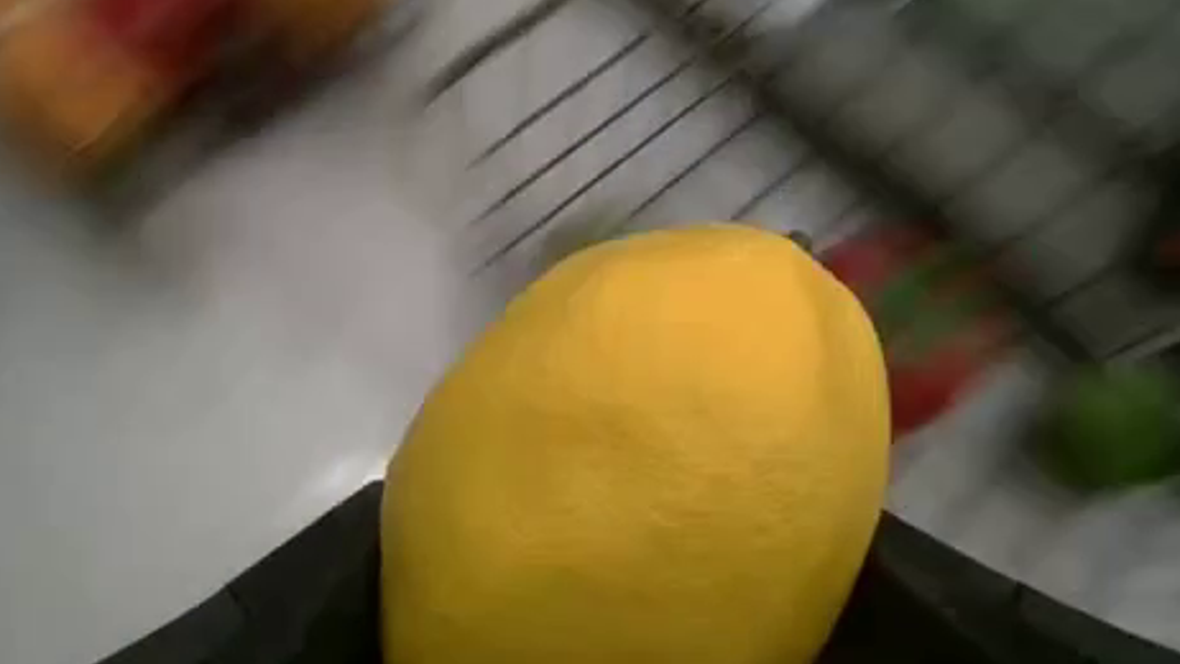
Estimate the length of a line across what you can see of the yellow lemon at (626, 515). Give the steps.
True size: about 5.1 cm
Edges: (381, 515), (879, 515)
Size in pixels = 879 - 381 = 498 px
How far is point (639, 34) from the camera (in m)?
0.383
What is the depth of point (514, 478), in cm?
8.1
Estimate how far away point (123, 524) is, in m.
0.271
